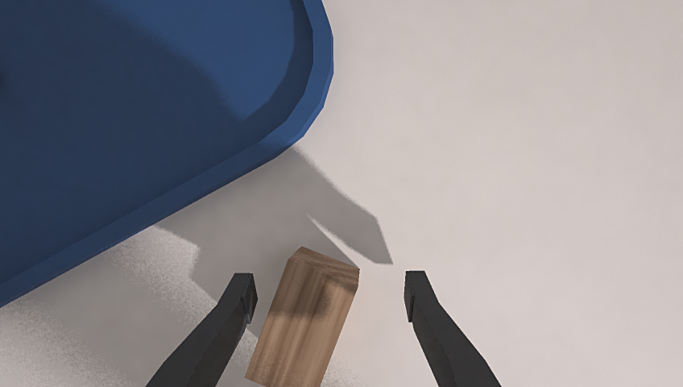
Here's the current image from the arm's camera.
Suppose you drive the end effector forward by 4 centimeters. Would you still come up short of the surface at (33, 44)?
Yep.
Relative to the gripper, how far over to the left or right is the block? Give it in cm. Count left as positive.
1.0
3 centimeters forward along the gripper axis — would that still leave it short of the surface at (455, 107)?
Yep.
Give the up/down error between the gripper's forward axis and the block, measured in the wrist camera view. Give it in cm. Use signs: + is up.
-0.4
I'm trying to aim at the surface at (639, 31) — tell me the sideways and up/down shift. Give it in cm. Positive means left and up.
[-13.5, 9.7]
I need to point straight at the surface at (33, 44). How much left/right, how much up/down? Give it in cm. Positive means left and up.
[14.8, 9.0]
find the forward offset of the surface at (639, 31) from the fingertips along the gripper's axis
Give it in cm.
5.6
